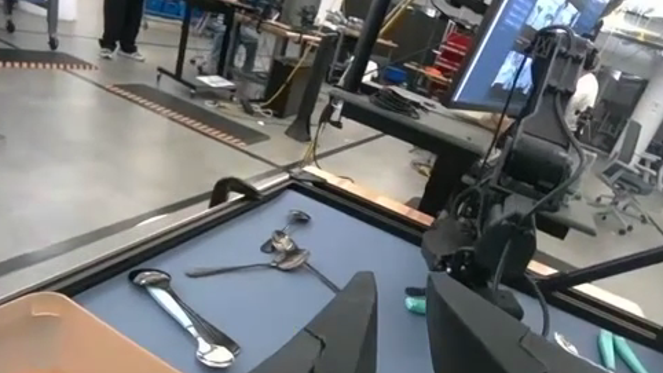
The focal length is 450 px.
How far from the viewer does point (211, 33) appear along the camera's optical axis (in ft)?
16.560

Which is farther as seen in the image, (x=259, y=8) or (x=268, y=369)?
(x=259, y=8)

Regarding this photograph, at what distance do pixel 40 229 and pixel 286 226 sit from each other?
1.735 meters

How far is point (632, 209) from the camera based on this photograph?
15.364 ft

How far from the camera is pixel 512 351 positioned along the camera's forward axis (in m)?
0.063

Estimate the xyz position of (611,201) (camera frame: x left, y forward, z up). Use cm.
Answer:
(-303.3, 459.8, -16.1)

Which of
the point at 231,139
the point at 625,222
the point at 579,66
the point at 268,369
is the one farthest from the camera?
the point at 625,222

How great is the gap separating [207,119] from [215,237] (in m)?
3.587

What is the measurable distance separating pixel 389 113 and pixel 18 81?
3497mm

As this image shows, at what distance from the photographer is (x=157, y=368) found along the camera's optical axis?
0.332m

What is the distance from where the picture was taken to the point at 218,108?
175.43 inches

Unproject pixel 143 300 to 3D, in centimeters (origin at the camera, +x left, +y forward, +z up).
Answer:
(20.0, 48.4, -12.3)

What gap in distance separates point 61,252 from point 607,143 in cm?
522.7

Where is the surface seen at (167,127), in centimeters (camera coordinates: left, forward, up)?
(127.1, 359.2, 45.4)

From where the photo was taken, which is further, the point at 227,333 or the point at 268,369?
the point at 227,333

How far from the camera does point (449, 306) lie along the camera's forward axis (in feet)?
0.269

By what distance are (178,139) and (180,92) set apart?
1277 mm

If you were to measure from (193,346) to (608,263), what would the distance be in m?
0.656

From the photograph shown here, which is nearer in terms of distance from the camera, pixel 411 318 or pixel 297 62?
pixel 411 318

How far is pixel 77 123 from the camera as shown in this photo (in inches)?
125.55

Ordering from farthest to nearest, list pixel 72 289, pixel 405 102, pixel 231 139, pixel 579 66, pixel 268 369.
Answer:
pixel 231 139
pixel 405 102
pixel 579 66
pixel 72 289
pixel 268 369

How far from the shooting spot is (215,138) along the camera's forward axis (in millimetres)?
3668

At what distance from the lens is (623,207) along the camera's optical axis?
181.25 inches
